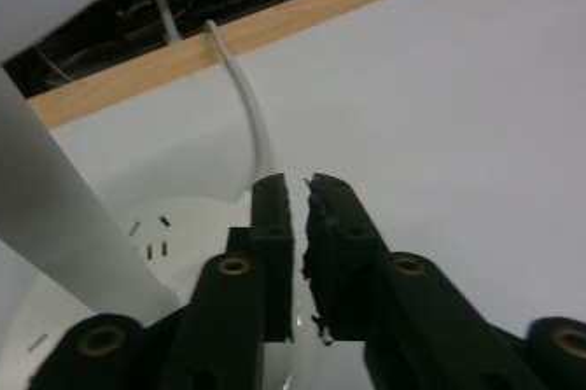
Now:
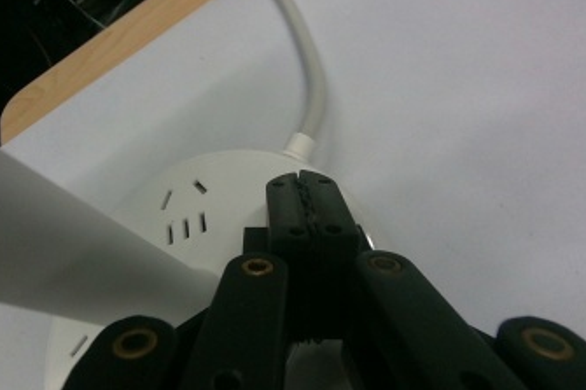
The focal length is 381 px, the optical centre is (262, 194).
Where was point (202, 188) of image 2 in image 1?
[166, 222]
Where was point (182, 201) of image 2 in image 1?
[148, 231]
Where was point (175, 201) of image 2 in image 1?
[142, 230]
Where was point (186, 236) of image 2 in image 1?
[149, 258]
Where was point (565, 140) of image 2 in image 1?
[430, 222]
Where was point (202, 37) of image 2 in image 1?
[173, 104]
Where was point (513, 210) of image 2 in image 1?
hidden
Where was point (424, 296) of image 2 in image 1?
on the gripper
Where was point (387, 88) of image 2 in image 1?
[316, 169]
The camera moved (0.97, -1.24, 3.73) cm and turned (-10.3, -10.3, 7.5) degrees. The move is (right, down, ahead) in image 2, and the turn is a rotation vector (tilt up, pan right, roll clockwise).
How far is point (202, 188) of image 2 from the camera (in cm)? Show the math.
Same point in image 1: (166, 222)
Lens distortion: small
Corrected for the turn = (166, 222) rotated by (10.3, 10.3, -7.5) degrees = (236, 161)
Parallax in x = 236 - 202 = 34 px
Pixels from centre = 236 - 262 = -26 px
Depth = (focal length * move right - pixels from centre * move ahead) / parallax = (381 * 0.97 - (-26) * 3.73) / 34 = (369.57 - (-96.98)) / 34 = 466.55 / 34 = 13.7 cm
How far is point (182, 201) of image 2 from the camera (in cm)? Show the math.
Same point in image 1: (148, 231)
Lens distortion: small
Corrected for the turn = (148, 231) rotated by (10.3, 10.3, -7.5) degrees = (221, 172)
Parallax in x = 221 - 182 = 39 px
Pixels from centre = 221 - 262 = -41 px
Depth = (focal length * move right - pixels from centre * move ahead) / parallax = (381 * 0.97 - (-41) * 3.73) / 39 = (369.57 - (-152.93)) / 39 = 522.5 / 39 = 13.4 cm
